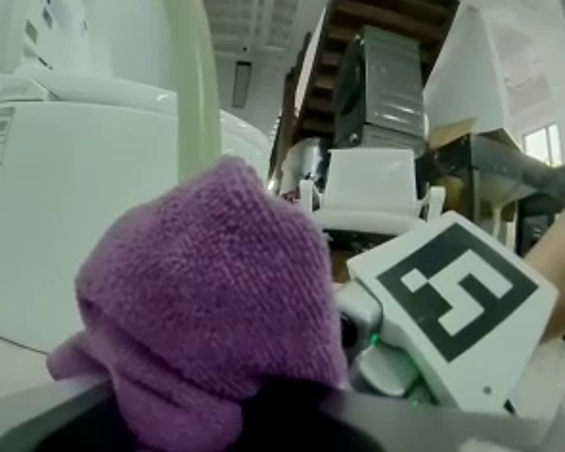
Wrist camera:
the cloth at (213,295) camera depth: 8 cm
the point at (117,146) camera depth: 36 cm
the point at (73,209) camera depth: 34 cm
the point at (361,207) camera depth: 155 cm
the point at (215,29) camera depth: 298 cm
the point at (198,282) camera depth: 8 cm
